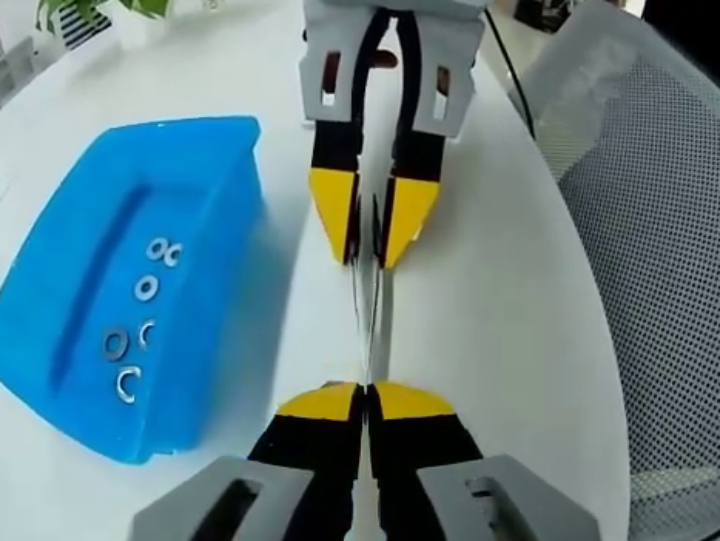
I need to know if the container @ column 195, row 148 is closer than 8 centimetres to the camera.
no
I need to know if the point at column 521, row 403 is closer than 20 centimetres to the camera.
yes
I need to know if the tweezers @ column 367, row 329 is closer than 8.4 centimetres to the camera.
no
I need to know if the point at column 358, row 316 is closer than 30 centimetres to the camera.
yes
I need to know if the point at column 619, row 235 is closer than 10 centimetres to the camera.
no
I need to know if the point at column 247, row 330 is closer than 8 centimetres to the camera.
no
